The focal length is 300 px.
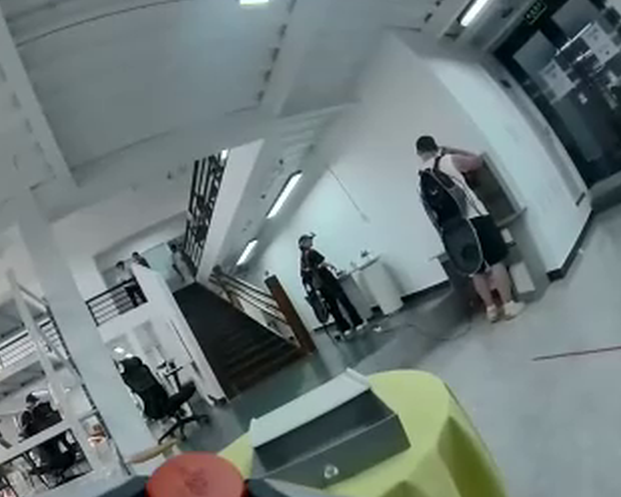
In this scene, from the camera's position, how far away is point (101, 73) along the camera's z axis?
1.649m

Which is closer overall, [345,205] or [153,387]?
[153,387]

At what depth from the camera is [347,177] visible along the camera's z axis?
170.67 inches

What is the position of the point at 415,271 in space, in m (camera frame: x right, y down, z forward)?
(1.337, 0.255, 4.026)

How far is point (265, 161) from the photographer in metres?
3.788

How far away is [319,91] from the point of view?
3.549 meters

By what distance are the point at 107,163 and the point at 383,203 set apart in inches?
124.21

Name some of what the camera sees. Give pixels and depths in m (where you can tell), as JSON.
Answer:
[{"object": "table", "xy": [463, 463], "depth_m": 0.406}, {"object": "box", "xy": [337, 435]}]

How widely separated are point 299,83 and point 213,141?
1.144 meters

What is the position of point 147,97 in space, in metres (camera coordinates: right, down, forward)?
(-1.147, -1.243, 2.105)

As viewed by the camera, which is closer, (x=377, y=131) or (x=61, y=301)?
(x=61, y=301)

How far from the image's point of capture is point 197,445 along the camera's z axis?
2.080 m

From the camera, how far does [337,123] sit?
4114mm

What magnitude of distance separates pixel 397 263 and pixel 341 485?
401.1 centimetres

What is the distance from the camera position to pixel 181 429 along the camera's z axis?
2.728 meters

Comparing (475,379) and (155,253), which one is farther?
(155,253)

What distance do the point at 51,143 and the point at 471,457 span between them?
2.506 meters

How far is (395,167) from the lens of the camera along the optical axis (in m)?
3.769
